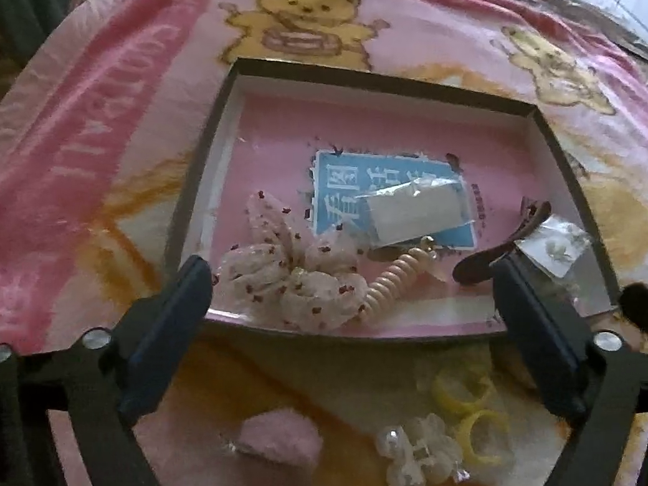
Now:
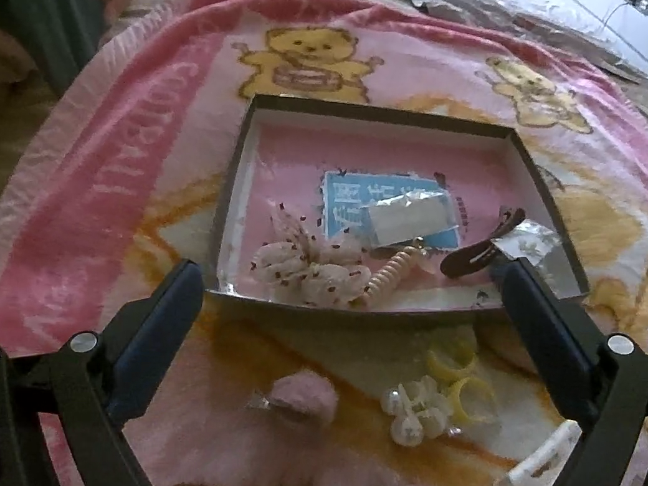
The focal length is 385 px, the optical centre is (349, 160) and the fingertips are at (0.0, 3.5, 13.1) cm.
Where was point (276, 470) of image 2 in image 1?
out of view
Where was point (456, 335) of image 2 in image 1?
[469, 358]
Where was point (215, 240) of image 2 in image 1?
[176, 236]
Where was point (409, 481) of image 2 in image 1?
out of view
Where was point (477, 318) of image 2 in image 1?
[495, 338]
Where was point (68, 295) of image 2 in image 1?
[18, 298]
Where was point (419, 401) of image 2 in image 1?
[423, 446]
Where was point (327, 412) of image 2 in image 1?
[308, 463]
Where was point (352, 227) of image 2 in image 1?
[347, 221]
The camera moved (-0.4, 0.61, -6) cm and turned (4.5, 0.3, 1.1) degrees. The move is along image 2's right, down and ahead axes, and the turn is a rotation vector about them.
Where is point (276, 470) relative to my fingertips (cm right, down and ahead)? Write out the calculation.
In image 1: out of view, so can't triangulate
Depth ≈ 17.1 cm
Right of the camera ≈ -4.4 cm
Down from the camera ≈ 18.5 cm
From the fingertips = (right, down, depth) − fingertips = (-4.4, 18.5, 17.1) − (0.0, 3.5, 13.1) = (-4.4, 15.0, 4.0) cm
Between the fingers? no
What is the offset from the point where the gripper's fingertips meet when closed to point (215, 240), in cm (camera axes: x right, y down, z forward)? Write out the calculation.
In image 1: (176, 236)
Lens distortion: too large to triangulate
Depth ≈ 25.1 cm
Right of the camera ≈ -9.3 cm
Down from the camera ≈ 5.5 cm
From the fingertips = (right, down, depth) − fingertips = (-9.3, 5.5, 25.1) − (0.0, 3.5, 13.1) = (-9.3, 2.0, 12.0) cm
Between the fingers? no
